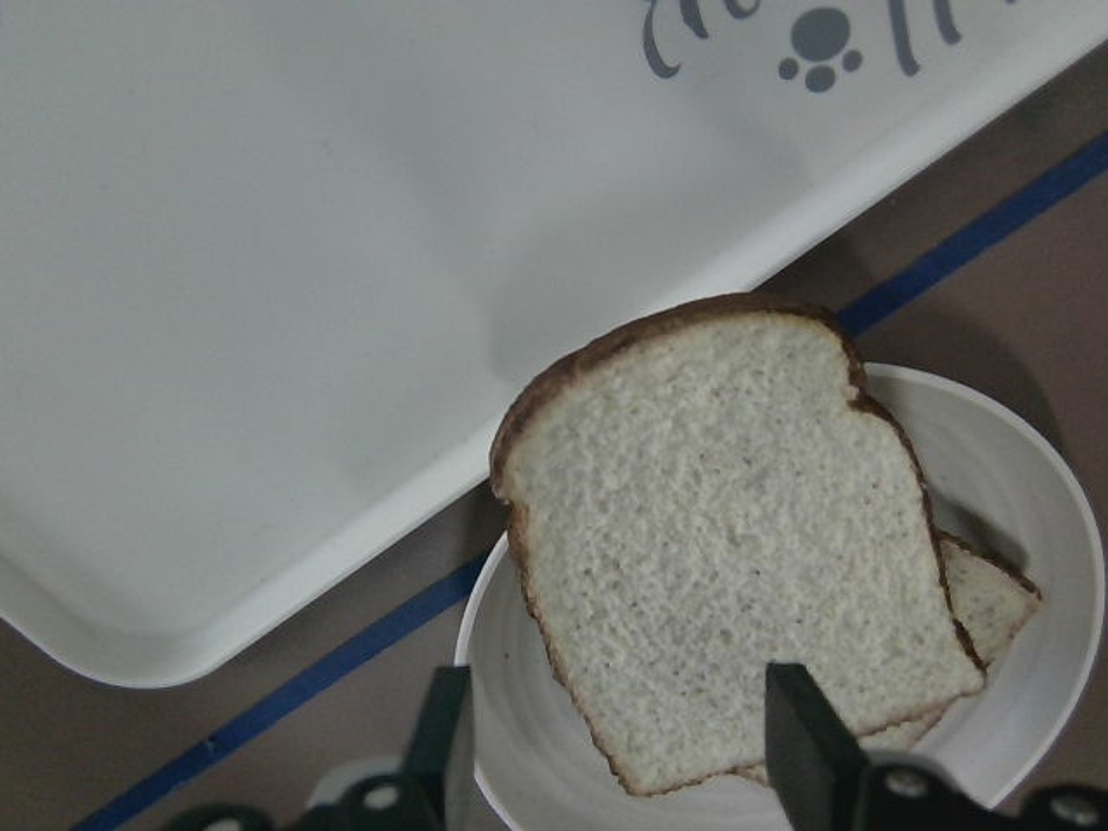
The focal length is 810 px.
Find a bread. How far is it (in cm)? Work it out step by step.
Position in the image: (714, 494)
Edges: (525, 595), (919, 475)
Size in the image = sqrt((919 - 525)^2 + (595 - 475)^2) = 412 px
Actual size ≈ 10.0 cm
Depth = focal length * actual size / size in the image = 810 * 10.0 / 412 = 19.7 cm
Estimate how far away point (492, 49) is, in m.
0.192
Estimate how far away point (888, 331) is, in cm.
23.0
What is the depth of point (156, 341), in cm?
21.3
